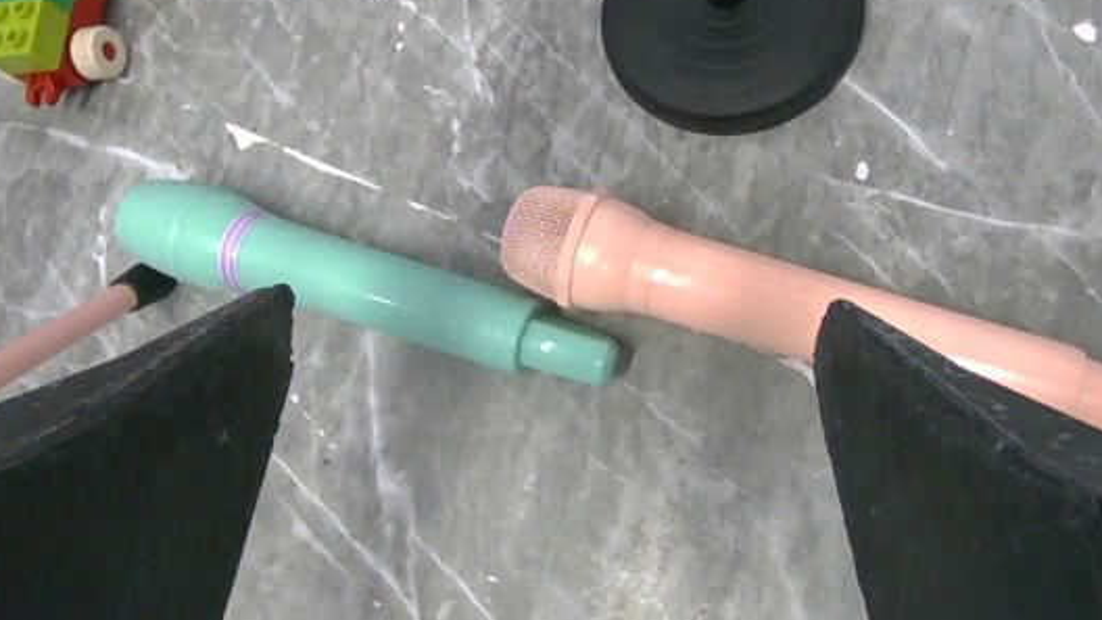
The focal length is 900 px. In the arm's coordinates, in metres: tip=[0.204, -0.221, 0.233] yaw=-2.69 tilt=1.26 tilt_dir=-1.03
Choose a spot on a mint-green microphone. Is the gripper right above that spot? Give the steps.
Mint-green microphone: at (188, 224)
Spot straight below the gripper: (712, 447)
Gap right in the picture ≈ -0.219 m
Gap up in the picture ≈ 0.092 m
Picture right, in the arm's axes = (cos(yaw), sin(yaw)) = (cos(-2.69), sin(-2.69)) = (-0.900, -0.436)
Picture up, in the arm's axes = (-sin(yaw), cos(yaw)) = (0.436, -0.900)
Move = gap right × picture right + gap up × picture up = -0.219 × (-0.900, -0.436) + 0.092 × (0.436, -0.900) = (0.237, 0.013) m
Goal = tip + move = (0.204, -0.221) + (0.237, 0.013) = (0.441, -0.208) m
Distance to move = √(0.237² + 0.013²) = 0.237 m
Lined up (within 0.02 m)? 0.237 ≥ 0.02, so no
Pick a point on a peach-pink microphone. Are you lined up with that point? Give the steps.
Peach-pink microphone: at (587, 249)
Spot straight below the gripper: (712, 447)
Gap right in the picture ≈ -0.039 m
Gap up in the picture ≈ 0.069 m
Picture right, in the arm's axes = (cos(yaw), sin(yaw)) = (cos(-2.69), sin(-2.69)) = (-0.900, -0.436)
Picture up, in the arm's axes = (-sin(yaw), cos(yaw)) = (0.436, -0.900)
Move = gap right × picture right + gap up × picture up = -0.039 × (-0.900, -0.436) + 0.069 × (0.436, -0.900) = (0.065, -0.045) m
Goal = tip + move = (0.204, -0.221) + (0.065, -0.045) = (0.269, -0.266) m
Distance to move = √(0.065² + (-0.045)²) = 0.079 m
Lined up (within 0.02 m)? 0.079 ≥ 0.02, so no
